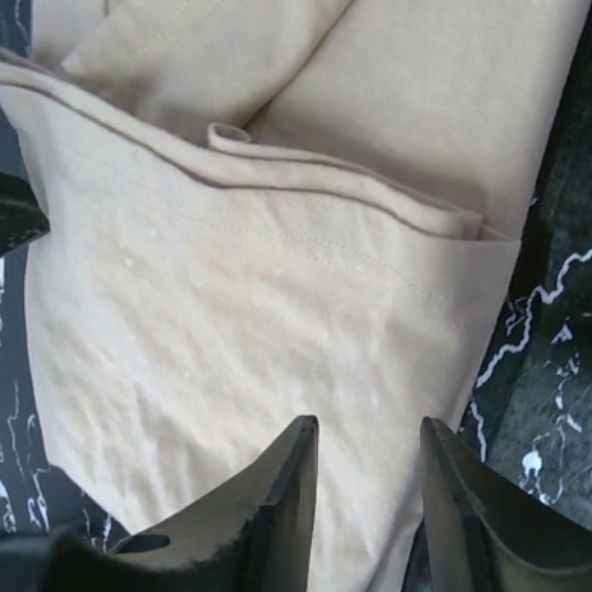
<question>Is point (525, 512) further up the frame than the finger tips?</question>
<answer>no</answer>
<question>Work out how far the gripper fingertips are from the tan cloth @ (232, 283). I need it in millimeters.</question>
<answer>83 millimetres</answer>
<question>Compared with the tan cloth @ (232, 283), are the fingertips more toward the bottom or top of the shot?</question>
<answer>bottom</answer>
